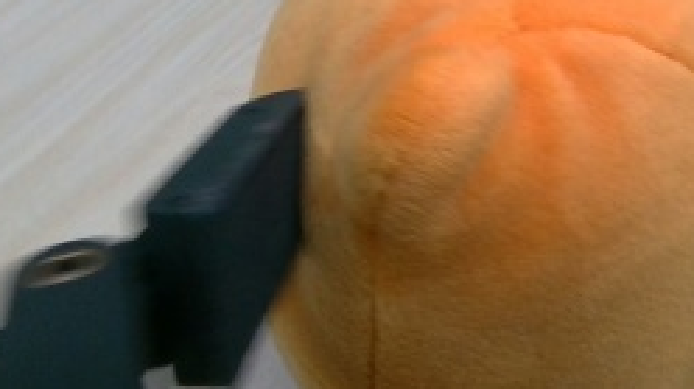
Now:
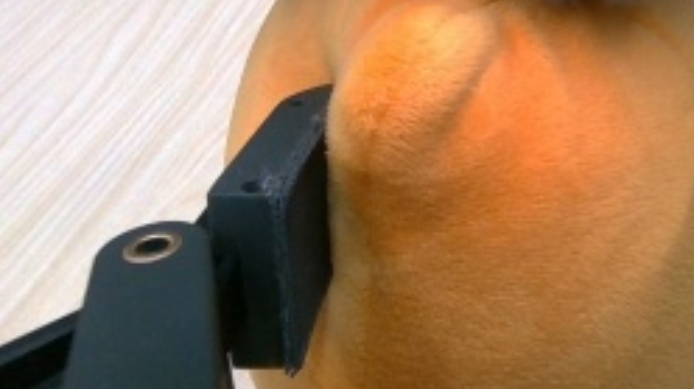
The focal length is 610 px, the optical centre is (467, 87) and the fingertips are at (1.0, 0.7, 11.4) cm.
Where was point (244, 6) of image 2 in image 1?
out of view
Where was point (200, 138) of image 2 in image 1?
[234, 37]
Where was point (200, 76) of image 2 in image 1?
out of view
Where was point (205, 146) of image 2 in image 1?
[240, 47]
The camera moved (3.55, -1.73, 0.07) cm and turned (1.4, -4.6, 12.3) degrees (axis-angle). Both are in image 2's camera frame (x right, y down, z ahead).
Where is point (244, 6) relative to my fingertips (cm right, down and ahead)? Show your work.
In image 1: out of view, so can't triangulate
Depth ≈ 31.4 cm
Right of the camera = (x − centre x) × depth / focal length = (244 − 467) × 31.4 / 610 = -11.5 cm
Down from the camera = (y − centre y) × depth / focal length = (6 − 87) × 31.4 / 610 = -4.2 cm
From the fingertips = (right, down, depth) − fingertips = (-11.5, -4.2, 31.4) − (1.0, 0.7, 11.4) = (-12.5, -4.9, 20.0) cm
Between the fingers? no
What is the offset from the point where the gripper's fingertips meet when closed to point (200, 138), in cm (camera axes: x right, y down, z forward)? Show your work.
In image 1: (234, 37)
Lens distortion: small
Corrected for the turn = (234, 37) rotated by (-1.4, 4.6, -12.3) degrees = (285, 97)
Disparity in x = 285 − 200 = 85 px
Pixels from centre = 285 − 467 = -182 px
Depth = (focal length × move right − pixels from centre × move ahead) / disparity = (610 × 3.55 − (-182) × 0.07) / 85 = (2165.5 − (-12.74)) / 85 = 2178.24 / 85 = 25.6 cm
Right of the camera = (x − centre x) × depth / focal length = (200 − 467) × 25.6 / 610 = -11.2 cm
Down from the camera = (y − centre y) × depth / focal length = (138 − 87) × 25.6 / 610 = 2.1 cm
From the fingertips = (right, down, depth) − fingertips = (-11.2, 2.1, 25.6) − (1.0, 0.7, 11.4) = (-12.2, 1.4, 14.2) cm
Between the fingers? no
